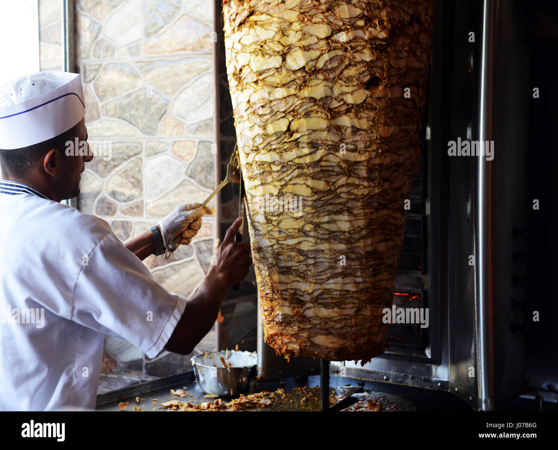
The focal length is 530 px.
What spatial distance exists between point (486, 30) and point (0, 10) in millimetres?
3055

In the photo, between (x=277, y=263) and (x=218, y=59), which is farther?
(x=218, y=59)

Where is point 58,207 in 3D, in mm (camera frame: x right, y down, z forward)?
(-611, -48, 1470)

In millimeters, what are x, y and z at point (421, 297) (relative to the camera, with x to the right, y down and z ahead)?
(534, 271, 1990)

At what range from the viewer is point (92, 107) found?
359 cm

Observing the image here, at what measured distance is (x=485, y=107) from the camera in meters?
1.77

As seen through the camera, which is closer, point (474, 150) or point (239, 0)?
point (239, 0)

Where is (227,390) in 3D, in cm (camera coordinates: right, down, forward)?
(-20, 64, 204)

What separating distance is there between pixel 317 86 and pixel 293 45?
0.11 meters

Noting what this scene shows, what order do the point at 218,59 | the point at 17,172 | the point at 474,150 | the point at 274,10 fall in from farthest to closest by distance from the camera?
the point at 218,59 > the point at 474,150 > the point at 17,172 > the point at 274,10

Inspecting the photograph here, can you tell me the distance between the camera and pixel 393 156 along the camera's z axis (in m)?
1.29

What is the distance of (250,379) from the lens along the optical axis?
2.12 meters

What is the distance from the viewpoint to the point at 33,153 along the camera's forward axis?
1.54 m

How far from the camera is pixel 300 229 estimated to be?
1.28 meters

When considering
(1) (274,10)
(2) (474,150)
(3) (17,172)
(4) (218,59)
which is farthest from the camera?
(4) (218,59)

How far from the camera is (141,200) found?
11.3 feet

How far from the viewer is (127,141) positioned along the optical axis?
11.4 ft

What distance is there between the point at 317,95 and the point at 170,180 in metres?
2.29

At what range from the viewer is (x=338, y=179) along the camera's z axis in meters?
1.25

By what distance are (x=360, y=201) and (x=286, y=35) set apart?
1.37 feet

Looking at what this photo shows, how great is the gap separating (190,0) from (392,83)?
238 centimetres

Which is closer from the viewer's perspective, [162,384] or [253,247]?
[253,247]

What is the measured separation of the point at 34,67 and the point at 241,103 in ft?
9.62
